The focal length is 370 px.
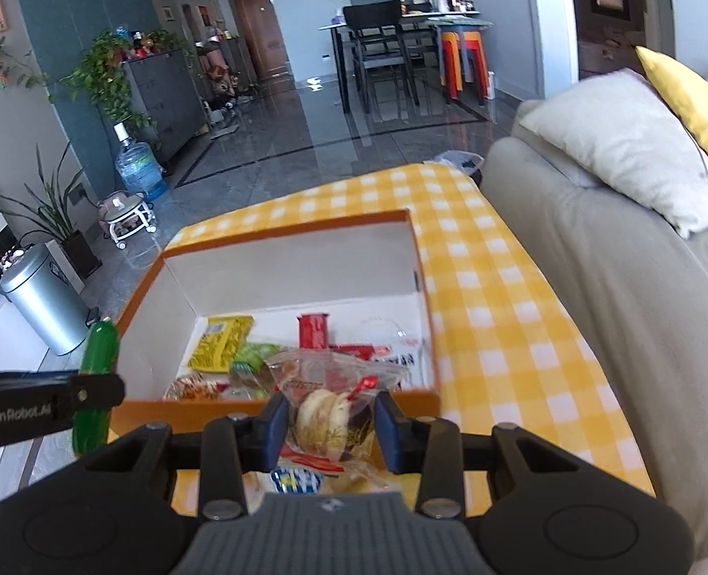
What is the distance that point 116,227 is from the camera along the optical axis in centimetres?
164.8

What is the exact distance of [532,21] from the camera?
1579 millimetres

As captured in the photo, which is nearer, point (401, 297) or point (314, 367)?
point (314, 367)

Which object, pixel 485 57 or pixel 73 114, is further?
pixel 485 57

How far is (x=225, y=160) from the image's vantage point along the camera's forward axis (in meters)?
2.35

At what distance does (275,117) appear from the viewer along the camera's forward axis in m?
3.07

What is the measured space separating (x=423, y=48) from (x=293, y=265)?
10.577 feet

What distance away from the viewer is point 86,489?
0.159 ft

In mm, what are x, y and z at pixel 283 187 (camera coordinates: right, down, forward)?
(-340, -497, 1771)

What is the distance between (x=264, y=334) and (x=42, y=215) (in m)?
1.52

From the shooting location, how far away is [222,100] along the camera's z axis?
3.98 meters

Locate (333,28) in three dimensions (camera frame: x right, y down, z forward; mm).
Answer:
(-139, -2169, 2563)

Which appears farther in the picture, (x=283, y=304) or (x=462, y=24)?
(x=462, y=24)

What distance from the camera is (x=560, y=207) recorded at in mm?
583

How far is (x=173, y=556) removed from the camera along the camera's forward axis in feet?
0.13

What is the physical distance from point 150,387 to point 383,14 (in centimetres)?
274.2

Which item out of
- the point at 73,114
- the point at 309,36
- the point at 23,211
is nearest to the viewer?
the point at 23,211

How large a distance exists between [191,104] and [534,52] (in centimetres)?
283.6

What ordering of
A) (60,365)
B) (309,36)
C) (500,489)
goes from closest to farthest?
(500,489), (60,365), (309,36)

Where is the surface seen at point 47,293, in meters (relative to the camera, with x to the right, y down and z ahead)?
(-1.078, -0.002, 0.993)

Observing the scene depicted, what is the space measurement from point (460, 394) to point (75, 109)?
2.63 m

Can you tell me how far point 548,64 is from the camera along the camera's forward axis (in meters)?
1.67

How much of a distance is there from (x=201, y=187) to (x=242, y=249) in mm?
1916
